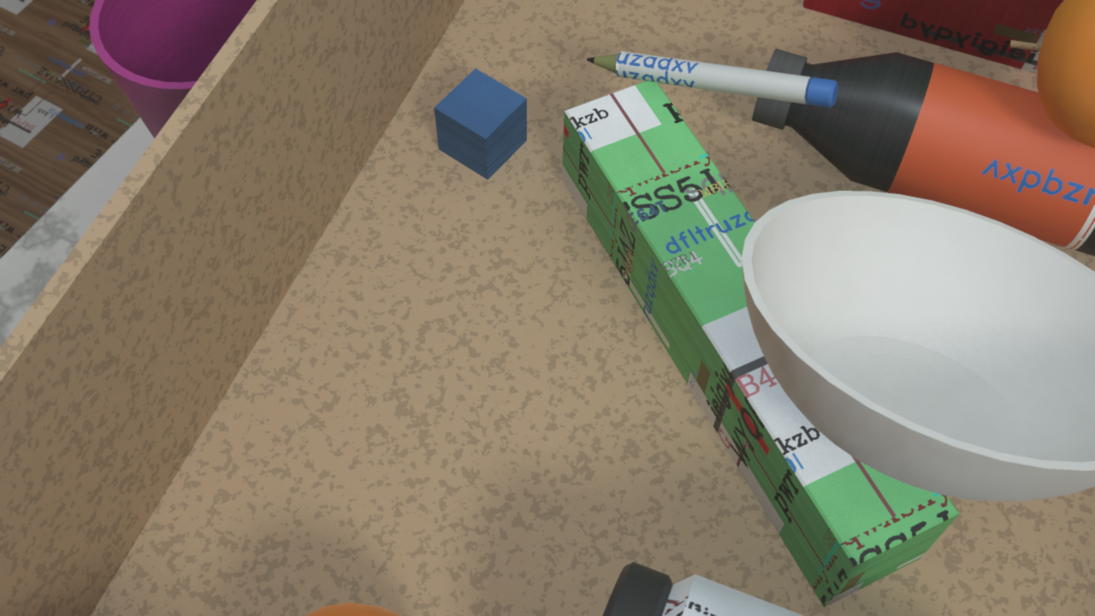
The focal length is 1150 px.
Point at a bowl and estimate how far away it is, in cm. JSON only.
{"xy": [929, 341], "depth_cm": 38.9}
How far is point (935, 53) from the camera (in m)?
0.512
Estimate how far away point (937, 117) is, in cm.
42.9
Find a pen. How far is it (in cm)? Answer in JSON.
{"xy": [721, 78], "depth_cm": 42.5}
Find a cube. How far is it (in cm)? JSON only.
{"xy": [481, 123], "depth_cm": 45.5}
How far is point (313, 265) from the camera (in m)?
0.451
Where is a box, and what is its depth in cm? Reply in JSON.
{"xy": [715, 346], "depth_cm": 38.5}
